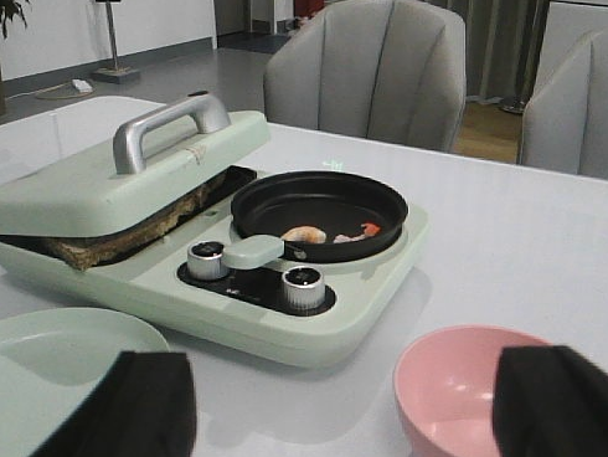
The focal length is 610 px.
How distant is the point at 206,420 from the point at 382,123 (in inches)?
42.95

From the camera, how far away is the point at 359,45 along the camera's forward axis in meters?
1.42

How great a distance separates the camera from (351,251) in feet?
1.67

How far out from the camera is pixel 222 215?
589 mm

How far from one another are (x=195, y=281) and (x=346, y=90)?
1047mm

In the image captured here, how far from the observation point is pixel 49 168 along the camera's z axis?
0.58 m

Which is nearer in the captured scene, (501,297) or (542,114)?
(501,297)

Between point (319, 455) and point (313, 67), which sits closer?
point (319, 455)

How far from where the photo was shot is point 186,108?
22.02 inches

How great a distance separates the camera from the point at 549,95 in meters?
1.17

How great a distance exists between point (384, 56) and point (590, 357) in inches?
41.11

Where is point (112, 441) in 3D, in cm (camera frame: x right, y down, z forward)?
(-2.5, 2.8, 8.1)

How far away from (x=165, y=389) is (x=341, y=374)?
0.39 m

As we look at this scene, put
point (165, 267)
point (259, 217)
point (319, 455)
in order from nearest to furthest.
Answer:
point (319, 455), point (165, 267), point (259, 217)

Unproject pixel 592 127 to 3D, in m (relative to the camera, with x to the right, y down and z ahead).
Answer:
(0.574, -0.201, 1.199)

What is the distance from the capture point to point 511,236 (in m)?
0.69

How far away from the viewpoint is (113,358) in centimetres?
48.5

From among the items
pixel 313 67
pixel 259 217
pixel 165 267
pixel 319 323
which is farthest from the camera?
pixel 313 67

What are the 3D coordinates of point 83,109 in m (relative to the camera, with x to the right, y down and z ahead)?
(-0.388, -0.209, 1.105)

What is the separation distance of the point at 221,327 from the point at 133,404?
1.207 ft

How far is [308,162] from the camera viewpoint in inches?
35.21

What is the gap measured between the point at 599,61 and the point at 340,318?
39.50 inches

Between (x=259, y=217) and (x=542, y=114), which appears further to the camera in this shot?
(x=542, y=114)
